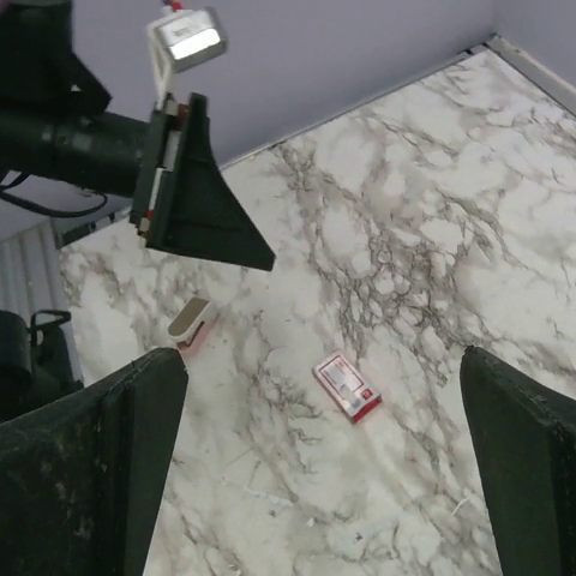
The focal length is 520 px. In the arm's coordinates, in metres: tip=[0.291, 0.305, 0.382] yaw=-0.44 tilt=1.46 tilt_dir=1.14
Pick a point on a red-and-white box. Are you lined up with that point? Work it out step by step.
Red-and-white box: at (355, 395)
Where the gripper would land if lowered straight down: (388, 545)
Error right in the image ≈ -0.025 m
Error up in the image ≈ 0.134 m
Image right, in the arm's axes = (cos(yaw), sin(yaw)) = (cos(-0.44), sin(-0.44)) = (0.905, -0.426)
Image up, in the arm's axes = (-sin(yaw), cos(yaw)) = (0.426, 0.905)
Move = error right × image right + error up × image up = -0.025 × (0.905, -0.426) + 0.134 × (0.426, 0.905) = (0.034, 0.132) m
Goal = tip + move = (0.291, 0.305) + (0.034, 0.132) = (0.325, 0.437) m
Length of the move = √(0.034² + 0.132²) = 0.136 m
Lined up (within 0.02 m)? 0.136 ≥ 0.02, so no
